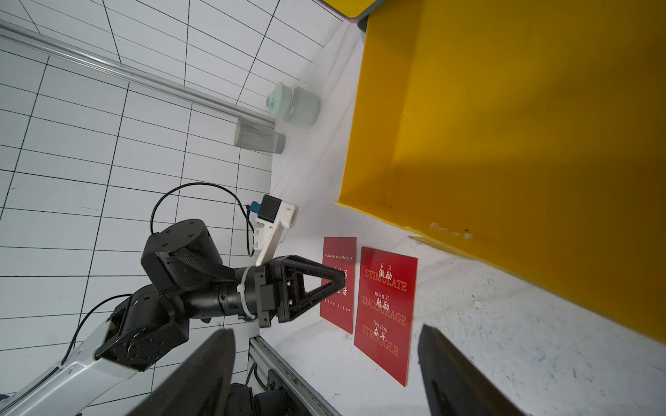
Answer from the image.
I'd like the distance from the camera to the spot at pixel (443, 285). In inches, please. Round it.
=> 10 inches
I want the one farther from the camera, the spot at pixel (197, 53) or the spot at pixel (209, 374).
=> the spot at pixel (197, 53)
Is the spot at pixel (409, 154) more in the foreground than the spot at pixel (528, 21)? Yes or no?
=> no
